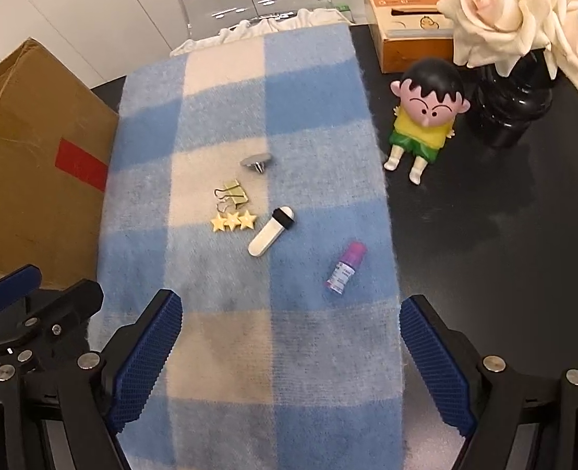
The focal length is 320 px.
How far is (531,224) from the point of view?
0.29 meters

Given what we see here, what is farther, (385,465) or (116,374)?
(385,465)

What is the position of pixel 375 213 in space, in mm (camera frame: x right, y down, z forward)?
(90, -22, 325)

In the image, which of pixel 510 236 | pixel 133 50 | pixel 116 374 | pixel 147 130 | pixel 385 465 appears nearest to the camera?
pixel 116 374

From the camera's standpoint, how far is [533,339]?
25.8 centimetres

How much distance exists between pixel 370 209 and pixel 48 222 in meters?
0.37

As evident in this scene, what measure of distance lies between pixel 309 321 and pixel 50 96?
410 millimetres

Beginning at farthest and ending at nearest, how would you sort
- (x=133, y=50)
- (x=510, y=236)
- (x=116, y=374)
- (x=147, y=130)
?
(x=133, y=50)
(x=147, y=130)
(x=510, y=236)
(x=116, y=374)

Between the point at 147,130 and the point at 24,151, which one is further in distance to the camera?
the point at 147,130

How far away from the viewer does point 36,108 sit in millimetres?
273

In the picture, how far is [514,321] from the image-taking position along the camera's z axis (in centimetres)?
26.9

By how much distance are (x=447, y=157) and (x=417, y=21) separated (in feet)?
0.57

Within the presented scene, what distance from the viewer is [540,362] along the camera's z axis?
0.820 ft

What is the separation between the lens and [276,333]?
1.047 ft

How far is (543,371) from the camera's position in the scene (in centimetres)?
24.6

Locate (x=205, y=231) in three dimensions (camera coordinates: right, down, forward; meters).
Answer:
(-0.096, -0.003, 0.361)

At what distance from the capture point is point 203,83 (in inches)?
16.50

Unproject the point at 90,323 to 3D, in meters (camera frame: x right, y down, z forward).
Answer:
(-0.267, 0.125, 0.364)

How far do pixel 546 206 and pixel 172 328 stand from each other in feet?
1.28

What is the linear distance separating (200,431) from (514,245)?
403 mm

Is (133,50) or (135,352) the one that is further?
(133,50)

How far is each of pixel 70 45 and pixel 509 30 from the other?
158.0 cm

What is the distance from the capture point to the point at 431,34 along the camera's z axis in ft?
0.98
